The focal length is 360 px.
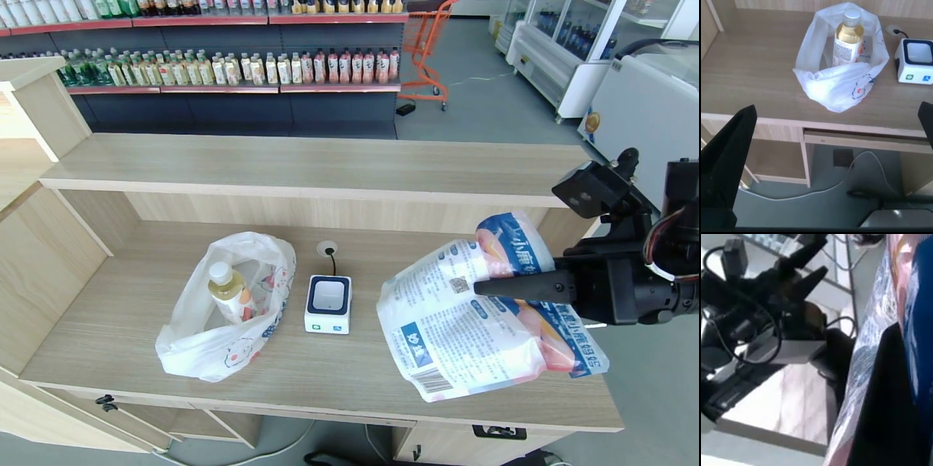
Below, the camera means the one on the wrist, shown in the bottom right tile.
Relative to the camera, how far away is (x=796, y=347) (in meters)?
0.62

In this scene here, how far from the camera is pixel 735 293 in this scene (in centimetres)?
58.6

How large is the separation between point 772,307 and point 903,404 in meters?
0.53

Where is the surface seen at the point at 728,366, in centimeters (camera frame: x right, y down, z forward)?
(-15.1, 2.9, 66.8)

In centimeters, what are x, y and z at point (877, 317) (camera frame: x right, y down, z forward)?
(2.0, -1.1, 11.6)

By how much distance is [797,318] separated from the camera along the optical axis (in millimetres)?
610

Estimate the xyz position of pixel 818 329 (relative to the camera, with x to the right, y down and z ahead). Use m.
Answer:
(0.005, -0.037, 0.636)

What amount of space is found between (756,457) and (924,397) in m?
1.90

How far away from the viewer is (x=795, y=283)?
61.6 centimetres

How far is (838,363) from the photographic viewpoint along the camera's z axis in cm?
64.8

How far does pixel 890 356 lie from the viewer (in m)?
0.09

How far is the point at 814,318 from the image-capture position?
2.090 feet

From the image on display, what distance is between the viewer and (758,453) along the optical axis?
1.86 meters

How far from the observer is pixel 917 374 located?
0.08 m
